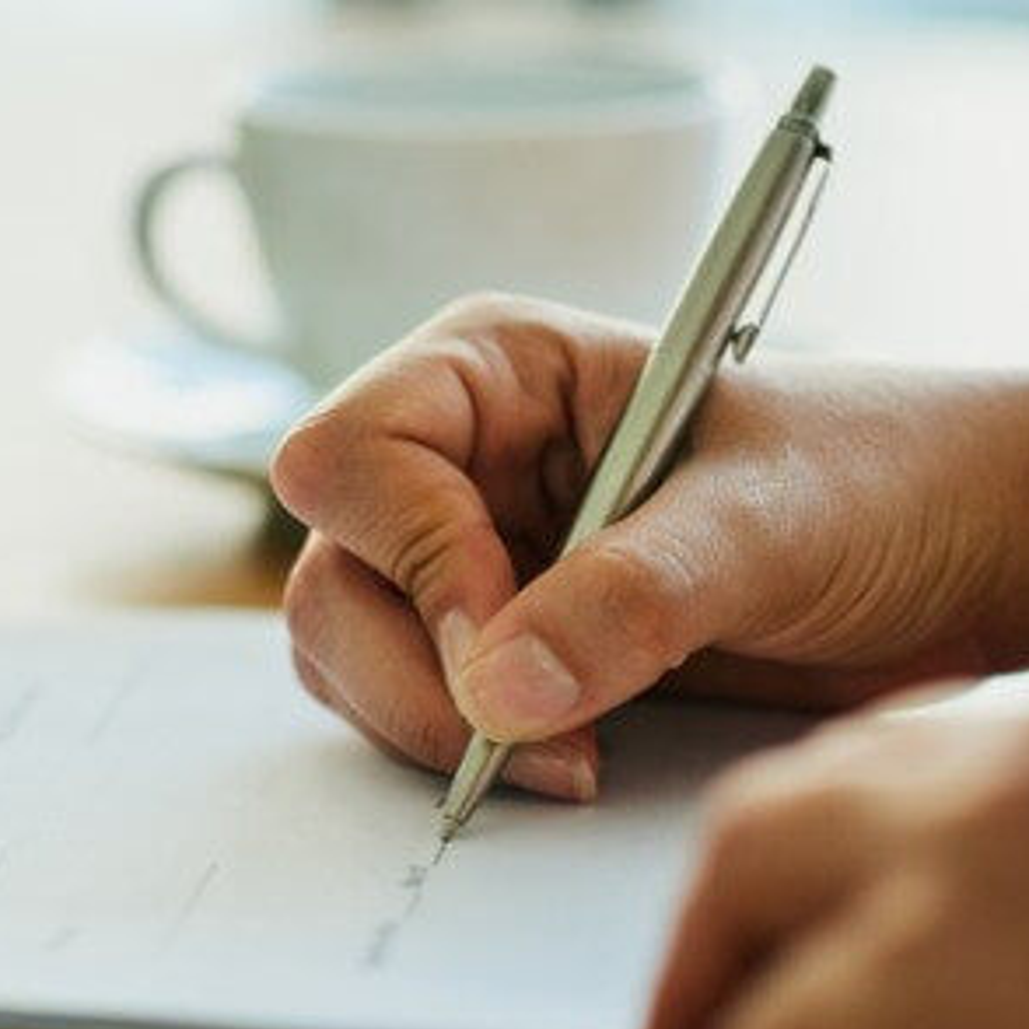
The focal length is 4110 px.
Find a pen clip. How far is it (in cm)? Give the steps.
Position in the image: (785, 260)
Opposite edges: (736, 362), (831, 152)
Size in pixels = √((831 - 736)² + (362 - 152)²) = 230 px
Real size ≈ 3.7 cm
Distance from the camera = focal length × real size / size in pixels = 4110 × 3.7 / 230 = 66.1 cm
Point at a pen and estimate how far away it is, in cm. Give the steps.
Position in the image: (691, 355)
Opposite edges: (439, 838), (831, 75)
Size in pixels = √((831 - 439)² + (838 - 75)²) = 858 px
Real size ≈ 13.5 cm
Distance from the camera = focal length × real size / size in pixels = 4110 × 13.5 / 858 = 64.7 cm
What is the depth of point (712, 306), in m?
0.649
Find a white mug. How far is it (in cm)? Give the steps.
Position in the image: (456, 194)
Opposite edges: (134, 243), (715, 152)
Size in pixels = √((715 - 134)² + (243 - 152)²) = 588 px
Real size ≈ 11.6 cm
Distance from the camera = focal length × real size / size in pixels = 4110 × 11.6 / 588 = 81.1 cm
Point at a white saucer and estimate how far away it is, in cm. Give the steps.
Position in the image: (183, 400)
Opposite edges: (57, 379), (299, 418)
Size in pixels = √((299 - 57)² + (418 - 379)²) = 245 px
Real size ≈ 5.0 cm
Distance from the camera = focal length × real size / size in pixels = 4110 × 5.0 / 245 = 83.9 cm
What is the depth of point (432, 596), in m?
0.656
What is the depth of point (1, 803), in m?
0.653
